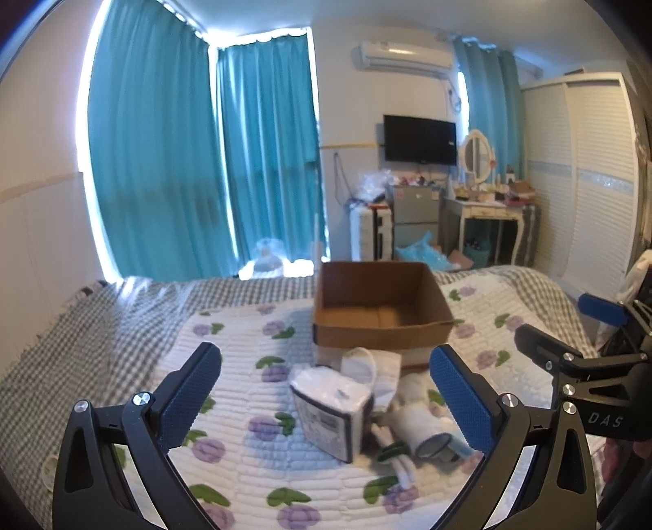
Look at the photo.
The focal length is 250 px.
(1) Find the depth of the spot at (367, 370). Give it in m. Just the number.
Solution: 0.315
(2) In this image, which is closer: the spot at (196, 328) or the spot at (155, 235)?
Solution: spot at (196, 328)
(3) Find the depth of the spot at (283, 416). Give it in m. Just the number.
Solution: 0.330
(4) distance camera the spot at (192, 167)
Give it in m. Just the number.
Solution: 1.576
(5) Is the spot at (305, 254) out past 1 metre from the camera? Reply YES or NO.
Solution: YES.
